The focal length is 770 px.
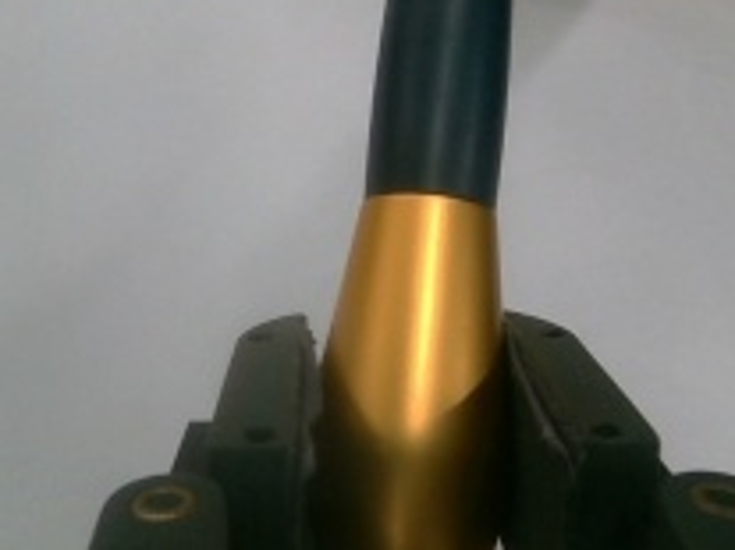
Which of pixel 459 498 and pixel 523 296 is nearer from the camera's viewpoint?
pixel 459 498

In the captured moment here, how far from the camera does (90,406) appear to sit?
0.148 meters

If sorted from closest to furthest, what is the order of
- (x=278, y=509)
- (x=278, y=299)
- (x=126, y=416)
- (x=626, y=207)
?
(x=278, y=509) → (x=126, y=416) → (x=278, y=299) → (x=626, y=207)

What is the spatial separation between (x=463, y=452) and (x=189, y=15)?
6.21 inches

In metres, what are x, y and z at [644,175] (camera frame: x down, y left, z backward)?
(-0.027, -0.076, -0.217)

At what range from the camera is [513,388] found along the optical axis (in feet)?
0.267

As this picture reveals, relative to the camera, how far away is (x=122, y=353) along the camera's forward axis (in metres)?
0.155

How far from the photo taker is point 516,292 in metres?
0.188

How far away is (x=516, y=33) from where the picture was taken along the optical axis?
23.0cm

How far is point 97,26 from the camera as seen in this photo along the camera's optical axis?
19.0 centimetres

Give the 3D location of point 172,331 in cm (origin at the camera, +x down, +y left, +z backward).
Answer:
(1.2, 4.1, -16.0)

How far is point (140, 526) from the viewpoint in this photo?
64 mm

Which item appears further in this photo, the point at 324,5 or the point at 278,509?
the point at 324,5

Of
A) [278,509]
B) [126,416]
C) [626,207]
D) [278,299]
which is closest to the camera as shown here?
[278,509]

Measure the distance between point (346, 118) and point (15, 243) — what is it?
86mm

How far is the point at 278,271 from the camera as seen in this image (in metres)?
0.173

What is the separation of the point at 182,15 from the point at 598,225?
0.120 meters

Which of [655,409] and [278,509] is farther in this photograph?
[655,409]

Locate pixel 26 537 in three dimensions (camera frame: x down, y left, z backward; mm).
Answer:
(48, 62, -134)

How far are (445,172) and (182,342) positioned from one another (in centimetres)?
9.7

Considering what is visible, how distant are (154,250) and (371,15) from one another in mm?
95

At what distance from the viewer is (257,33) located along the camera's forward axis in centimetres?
20.3

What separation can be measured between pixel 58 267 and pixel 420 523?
11.0cm
